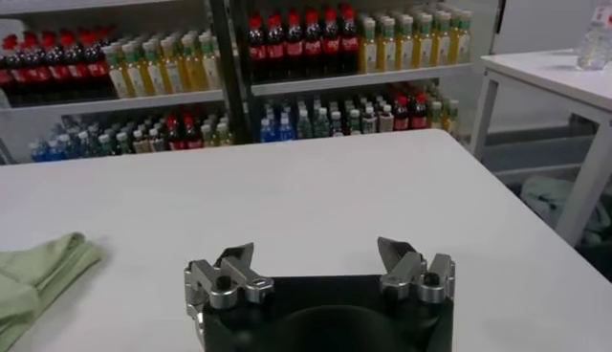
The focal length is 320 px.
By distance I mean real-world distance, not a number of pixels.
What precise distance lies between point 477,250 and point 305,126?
1.06m

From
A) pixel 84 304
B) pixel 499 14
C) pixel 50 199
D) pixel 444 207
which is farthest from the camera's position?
pixel 499 14

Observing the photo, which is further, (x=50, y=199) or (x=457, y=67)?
(x=457, y=67)

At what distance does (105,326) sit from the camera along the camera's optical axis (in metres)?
0.30

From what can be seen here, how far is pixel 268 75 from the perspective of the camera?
126.9 cm

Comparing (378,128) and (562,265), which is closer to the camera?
(562,265)

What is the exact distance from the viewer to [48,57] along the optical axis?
118.5 centimetres

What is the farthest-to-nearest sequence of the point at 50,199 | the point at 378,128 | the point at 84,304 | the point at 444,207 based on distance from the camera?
the point at 378,128 → the point at 50,199 → the point at 444,207 → the point at 84,304

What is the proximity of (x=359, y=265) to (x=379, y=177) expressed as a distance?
0.18 m

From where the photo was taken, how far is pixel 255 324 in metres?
0.14

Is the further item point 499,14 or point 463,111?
point 463,111

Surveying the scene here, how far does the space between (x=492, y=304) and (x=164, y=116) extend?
1.53 m

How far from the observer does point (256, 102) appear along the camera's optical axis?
1.36 meters

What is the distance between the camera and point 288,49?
1.23 meters

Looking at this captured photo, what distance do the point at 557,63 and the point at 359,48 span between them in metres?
0.65

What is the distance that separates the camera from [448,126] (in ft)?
4.52

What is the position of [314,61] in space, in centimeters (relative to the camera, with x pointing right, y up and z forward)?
(1.9, 47.0, 126.0)

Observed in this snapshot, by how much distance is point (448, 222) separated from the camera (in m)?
0.39

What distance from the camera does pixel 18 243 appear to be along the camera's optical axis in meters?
0.41

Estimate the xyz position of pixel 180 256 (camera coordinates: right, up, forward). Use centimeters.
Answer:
(-15.1, -9.0, 36.9)

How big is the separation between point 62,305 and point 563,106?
1.09 metres

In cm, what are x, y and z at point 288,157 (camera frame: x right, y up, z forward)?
(-3.7, 4.0, 56.1)

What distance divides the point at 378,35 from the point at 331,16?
197 millimetres
